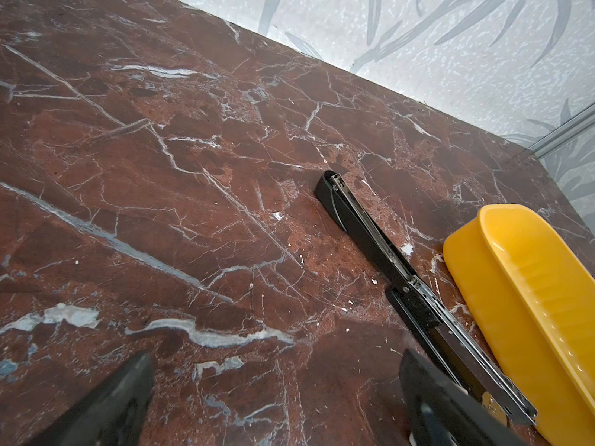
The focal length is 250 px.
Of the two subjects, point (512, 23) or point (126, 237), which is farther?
point (512, 23)

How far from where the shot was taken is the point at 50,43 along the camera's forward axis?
250mm

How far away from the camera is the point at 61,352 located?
14.5 cm

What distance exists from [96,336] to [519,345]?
375 millimetres

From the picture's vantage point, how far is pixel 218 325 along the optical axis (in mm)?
193

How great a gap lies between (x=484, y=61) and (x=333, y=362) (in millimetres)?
672

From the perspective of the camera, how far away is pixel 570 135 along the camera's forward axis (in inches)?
28.13

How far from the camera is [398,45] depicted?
0.529m

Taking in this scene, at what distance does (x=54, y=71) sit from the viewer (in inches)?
9.29

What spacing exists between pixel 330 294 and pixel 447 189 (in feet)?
1.034

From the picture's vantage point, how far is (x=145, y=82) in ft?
0.920

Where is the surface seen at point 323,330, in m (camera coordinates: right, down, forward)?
(0.022, 0.090, 0.229)

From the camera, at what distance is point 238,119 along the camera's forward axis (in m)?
0.315

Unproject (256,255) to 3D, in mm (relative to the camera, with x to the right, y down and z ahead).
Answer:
(-40, 29, 235)

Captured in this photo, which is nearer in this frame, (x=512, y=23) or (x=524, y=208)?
(x=524, y=208)

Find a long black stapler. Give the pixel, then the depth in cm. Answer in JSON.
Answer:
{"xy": [383, 255], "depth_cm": 27.2}

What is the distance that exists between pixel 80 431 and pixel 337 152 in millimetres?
358
